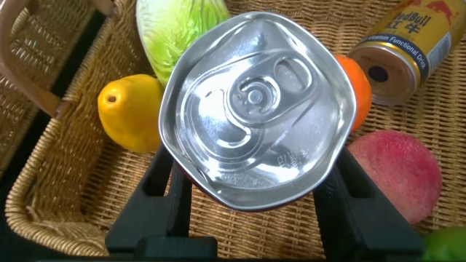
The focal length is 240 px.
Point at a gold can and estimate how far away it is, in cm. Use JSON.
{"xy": [400, 52], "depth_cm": 18.1}
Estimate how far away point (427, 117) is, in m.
0.227
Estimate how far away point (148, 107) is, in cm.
19.1
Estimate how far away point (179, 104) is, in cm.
9.7
